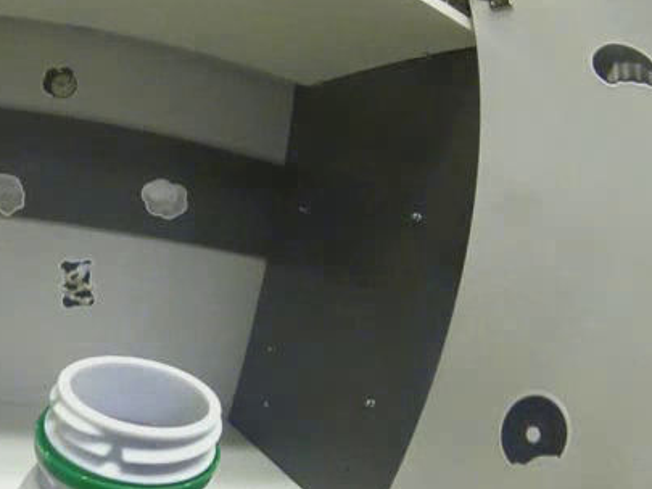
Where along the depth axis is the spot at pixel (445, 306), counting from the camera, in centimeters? ~34.9 centimetres
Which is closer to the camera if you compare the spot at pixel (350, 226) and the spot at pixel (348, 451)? the spot at pixel (348, 451)
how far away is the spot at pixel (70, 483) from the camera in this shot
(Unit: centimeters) ~7.0 centimetres
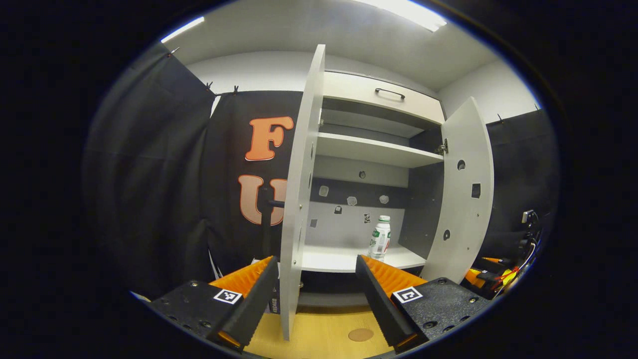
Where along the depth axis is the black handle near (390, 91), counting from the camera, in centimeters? ~46.1 centimetres
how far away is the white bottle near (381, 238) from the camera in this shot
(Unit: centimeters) ~45.2 centimetres
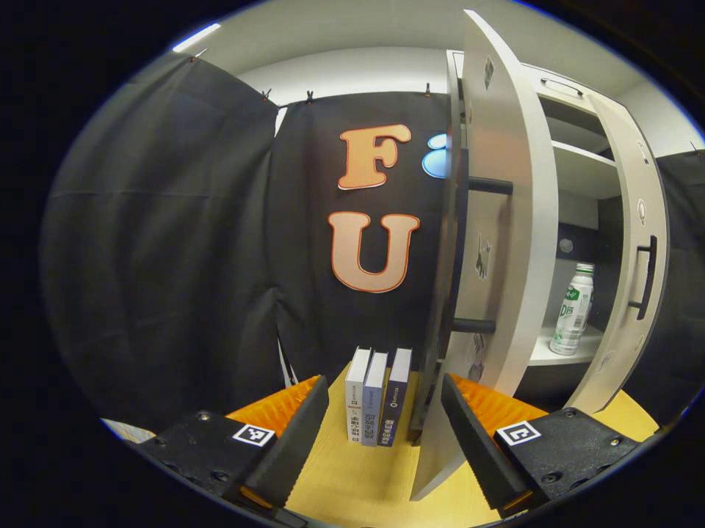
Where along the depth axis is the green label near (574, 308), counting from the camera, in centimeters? ~28.0 centimetres
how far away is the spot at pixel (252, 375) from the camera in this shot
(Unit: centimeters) ~79.0 centimetres
